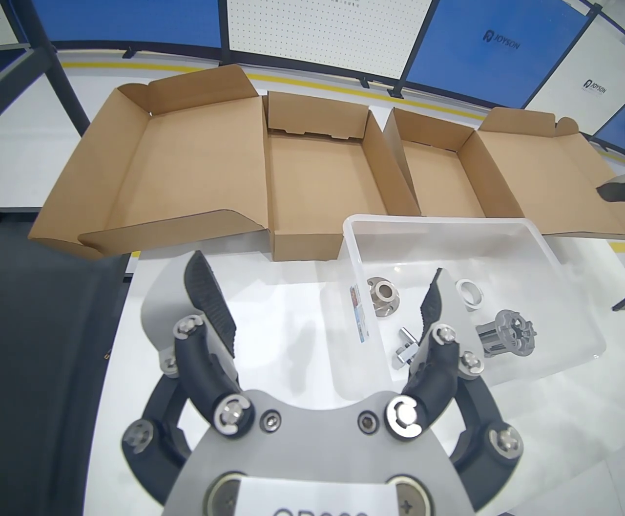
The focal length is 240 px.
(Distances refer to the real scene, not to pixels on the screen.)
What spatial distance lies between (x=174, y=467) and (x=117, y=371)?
0.249m

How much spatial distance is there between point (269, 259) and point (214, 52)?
2200mm

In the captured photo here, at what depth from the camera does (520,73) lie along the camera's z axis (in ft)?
6.489

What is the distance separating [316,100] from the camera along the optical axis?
0.434 m

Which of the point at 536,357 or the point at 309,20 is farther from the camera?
the point at 309,20

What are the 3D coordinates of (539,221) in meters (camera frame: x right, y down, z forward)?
(0.391, -0.066, 0.373)

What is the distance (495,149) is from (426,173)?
146 mm

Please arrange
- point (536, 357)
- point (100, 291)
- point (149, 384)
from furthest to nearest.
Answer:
point (100, 291)
point (536, 357)
point (149, 384)

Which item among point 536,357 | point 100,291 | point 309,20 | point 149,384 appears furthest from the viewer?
point 309,20

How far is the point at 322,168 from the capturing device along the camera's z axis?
0.436 m

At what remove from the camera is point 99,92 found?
1504mm

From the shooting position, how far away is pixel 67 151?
3.754 feet

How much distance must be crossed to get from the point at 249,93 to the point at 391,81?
7.024 ft

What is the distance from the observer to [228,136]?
363 millimetres

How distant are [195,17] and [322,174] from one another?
6.716 ft

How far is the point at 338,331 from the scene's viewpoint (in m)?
0.299

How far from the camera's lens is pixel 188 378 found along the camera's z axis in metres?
0.071

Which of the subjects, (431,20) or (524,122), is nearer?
(524,122)

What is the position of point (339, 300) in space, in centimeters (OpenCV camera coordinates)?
(4.2, 5.4, 31.9)

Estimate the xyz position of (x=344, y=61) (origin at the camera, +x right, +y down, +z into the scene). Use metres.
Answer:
(0.284, -1.588, 1.793)

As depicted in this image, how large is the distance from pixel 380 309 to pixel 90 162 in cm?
44.9

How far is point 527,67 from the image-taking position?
1925 millimetres

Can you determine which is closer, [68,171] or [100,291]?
[68,171]
